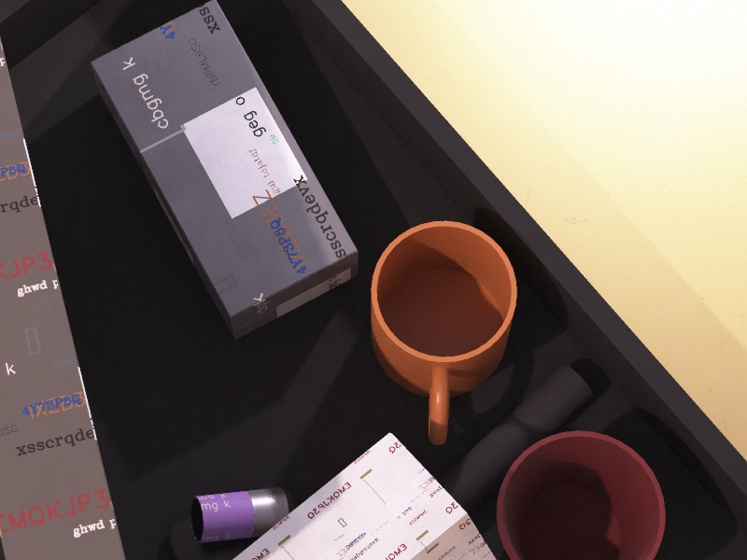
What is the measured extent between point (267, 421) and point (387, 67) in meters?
0.21

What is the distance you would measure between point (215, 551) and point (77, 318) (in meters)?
0.16

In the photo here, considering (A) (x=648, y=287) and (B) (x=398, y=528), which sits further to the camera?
(A) (x=648, y=287)

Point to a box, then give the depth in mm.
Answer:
(225, 168), 1439 mm

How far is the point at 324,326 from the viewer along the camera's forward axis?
1.47 meters

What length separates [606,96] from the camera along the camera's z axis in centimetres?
151.2

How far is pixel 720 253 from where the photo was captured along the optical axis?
4.883 ft

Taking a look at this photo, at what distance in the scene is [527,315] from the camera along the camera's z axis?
1.48 metres

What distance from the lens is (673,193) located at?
4.912 feet

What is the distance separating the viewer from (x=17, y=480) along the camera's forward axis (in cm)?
118.0

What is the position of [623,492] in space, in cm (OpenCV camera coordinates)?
(13.9, 11.8, 141.5)

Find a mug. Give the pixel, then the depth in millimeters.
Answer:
(442,313), 1472 millimeters

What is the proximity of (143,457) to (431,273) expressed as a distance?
19.8 centimetres

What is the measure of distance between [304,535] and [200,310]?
201mm

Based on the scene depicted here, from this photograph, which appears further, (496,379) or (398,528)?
(496,379)

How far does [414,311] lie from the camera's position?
1.47 meters

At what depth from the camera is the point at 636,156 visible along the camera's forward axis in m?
1.50

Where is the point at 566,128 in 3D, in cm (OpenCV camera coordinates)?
(11.5, -9.0, 150.7)

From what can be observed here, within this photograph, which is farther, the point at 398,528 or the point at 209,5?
the point at 209,5
